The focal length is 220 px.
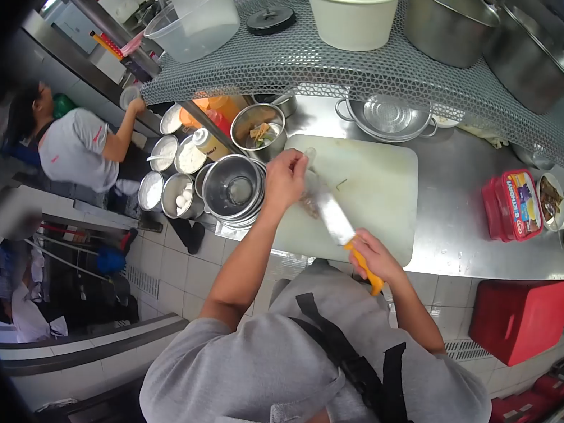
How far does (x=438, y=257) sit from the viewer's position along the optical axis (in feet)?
1.625

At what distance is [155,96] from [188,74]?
0.288 ft

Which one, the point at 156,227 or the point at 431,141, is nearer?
the point at 431,141

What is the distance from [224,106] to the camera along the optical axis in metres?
0.622

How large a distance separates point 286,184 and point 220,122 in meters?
0.371

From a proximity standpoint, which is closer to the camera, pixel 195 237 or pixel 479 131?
pixel 479 131

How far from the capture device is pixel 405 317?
1.181ft

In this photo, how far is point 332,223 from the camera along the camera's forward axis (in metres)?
0.477

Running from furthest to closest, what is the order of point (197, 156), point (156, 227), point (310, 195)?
point (156, 227) > point (197, 156) > point (310, 195)

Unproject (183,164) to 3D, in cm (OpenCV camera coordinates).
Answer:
(-35.9, -16.6, 73.6)

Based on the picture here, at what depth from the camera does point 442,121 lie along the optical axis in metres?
0.546

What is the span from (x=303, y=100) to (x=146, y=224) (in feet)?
5.347

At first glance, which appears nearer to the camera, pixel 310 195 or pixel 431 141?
pixel 310 195

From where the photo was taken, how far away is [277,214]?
377 millimetres

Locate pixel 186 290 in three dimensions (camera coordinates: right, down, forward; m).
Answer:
(-0.800, 0.642, 1.621)

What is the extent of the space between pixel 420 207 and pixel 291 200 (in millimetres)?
416

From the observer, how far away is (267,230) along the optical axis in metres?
0.376

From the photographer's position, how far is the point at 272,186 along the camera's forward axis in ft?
1.257

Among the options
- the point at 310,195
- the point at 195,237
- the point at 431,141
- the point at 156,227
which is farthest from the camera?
the point at 156,227

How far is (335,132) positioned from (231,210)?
484 millimetres

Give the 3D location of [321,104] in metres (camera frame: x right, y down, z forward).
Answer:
(0.130, -0.378, 0.711)

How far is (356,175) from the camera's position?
0.571 meters

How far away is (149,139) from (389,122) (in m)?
1.868
